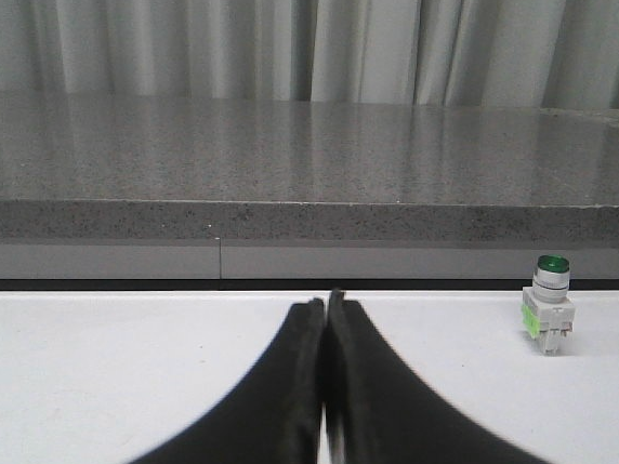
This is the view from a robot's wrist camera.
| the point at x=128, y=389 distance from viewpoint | 41 cm |
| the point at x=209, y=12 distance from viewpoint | 106 cm |
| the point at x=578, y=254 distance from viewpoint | 55 cm |
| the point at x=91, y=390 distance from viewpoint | 41 cm |
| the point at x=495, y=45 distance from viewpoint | 113 cm |
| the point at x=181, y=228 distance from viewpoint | 52 cm |
